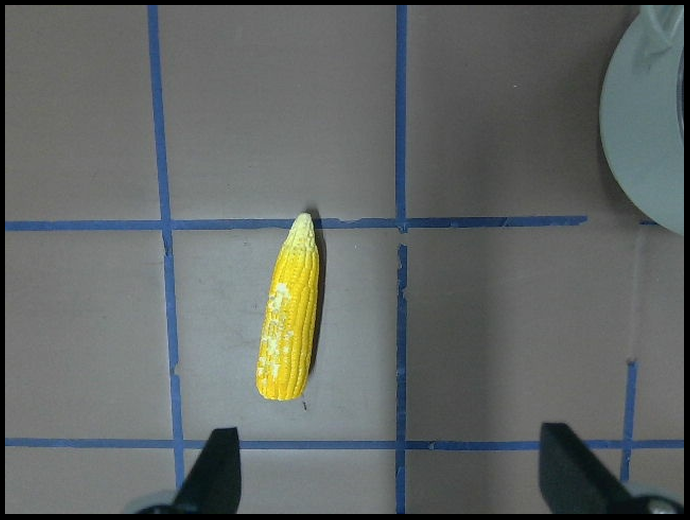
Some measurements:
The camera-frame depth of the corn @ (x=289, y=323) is 465 millimetres.
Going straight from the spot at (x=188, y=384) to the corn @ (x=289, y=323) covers 148 millimetres.
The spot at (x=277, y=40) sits 473 millimetres from the camera.
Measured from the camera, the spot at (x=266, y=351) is 473 millimetres away.
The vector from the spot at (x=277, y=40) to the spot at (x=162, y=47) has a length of 112 millimetres.
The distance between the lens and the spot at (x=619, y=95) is 422 millimetres.
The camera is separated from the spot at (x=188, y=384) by 524 millimetres.
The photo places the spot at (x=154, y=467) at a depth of 538 millimetres.
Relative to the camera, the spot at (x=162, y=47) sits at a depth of 476 millimetres.
